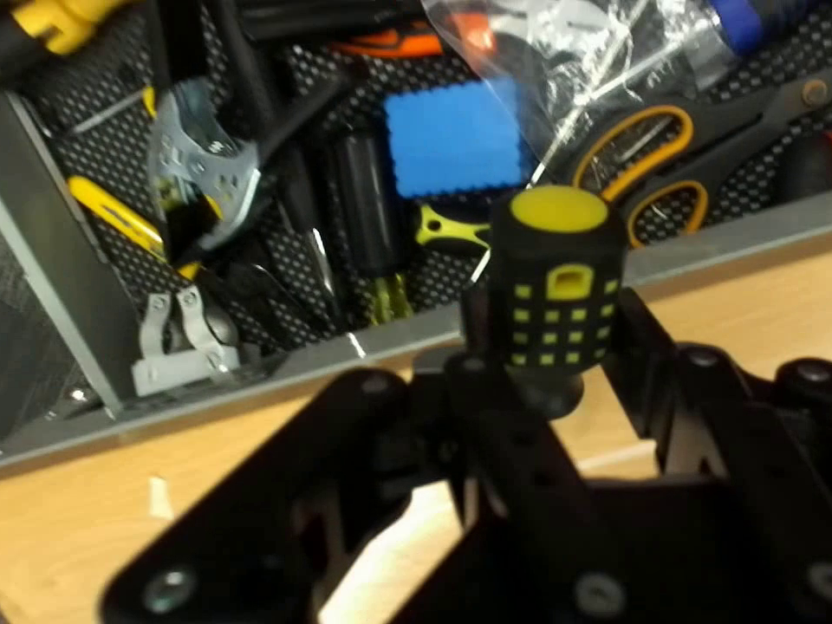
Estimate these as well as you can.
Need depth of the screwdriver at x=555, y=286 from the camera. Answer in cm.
That's 14.2cm.
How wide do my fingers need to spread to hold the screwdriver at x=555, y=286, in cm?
Probably around 2.9cm.
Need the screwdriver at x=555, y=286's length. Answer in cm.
Estimated 4.6cm.
